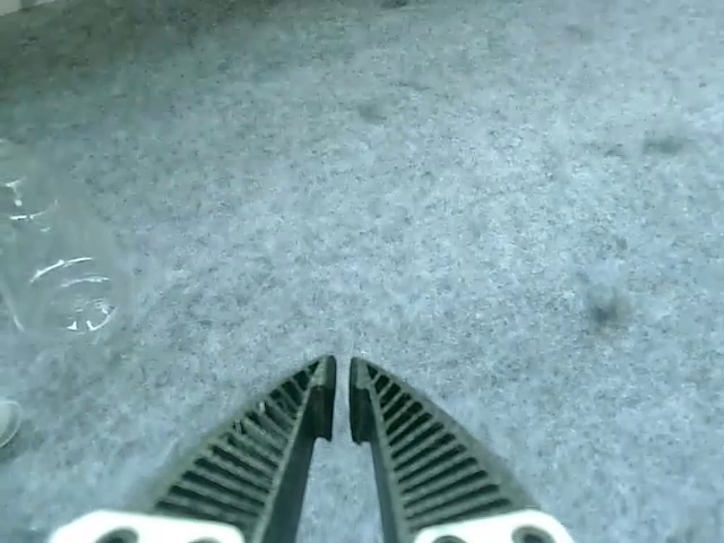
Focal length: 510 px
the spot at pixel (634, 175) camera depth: 24.4 cm
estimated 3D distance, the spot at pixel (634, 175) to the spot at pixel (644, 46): 11.4 cm
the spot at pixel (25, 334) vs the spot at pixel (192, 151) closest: the spot at pixel (25, 334)
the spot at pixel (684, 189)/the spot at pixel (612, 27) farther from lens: the spot at pixel (612, 27)
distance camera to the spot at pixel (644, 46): 30.5 cm
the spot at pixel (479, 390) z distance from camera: 18.6 cm
